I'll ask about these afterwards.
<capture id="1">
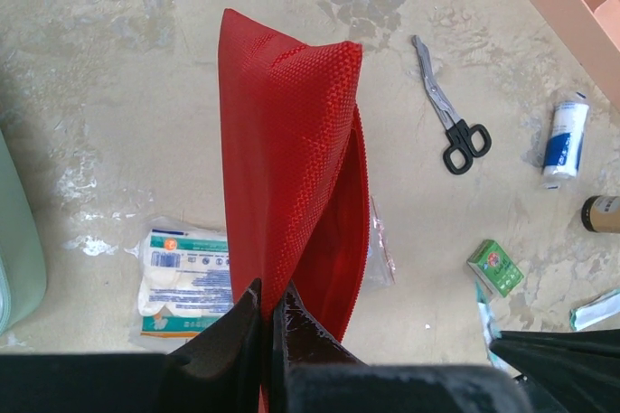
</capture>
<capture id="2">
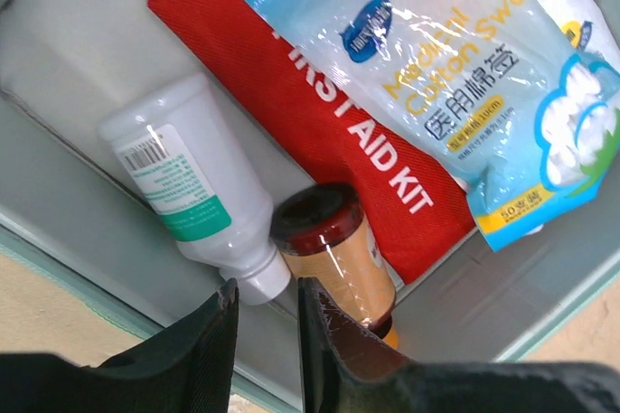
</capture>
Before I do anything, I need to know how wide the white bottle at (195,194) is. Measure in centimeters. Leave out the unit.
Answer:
4.2
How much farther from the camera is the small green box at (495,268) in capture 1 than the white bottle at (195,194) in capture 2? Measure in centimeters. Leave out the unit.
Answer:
26.5
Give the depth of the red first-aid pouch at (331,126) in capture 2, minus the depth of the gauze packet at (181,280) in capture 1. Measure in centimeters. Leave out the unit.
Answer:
-14.6
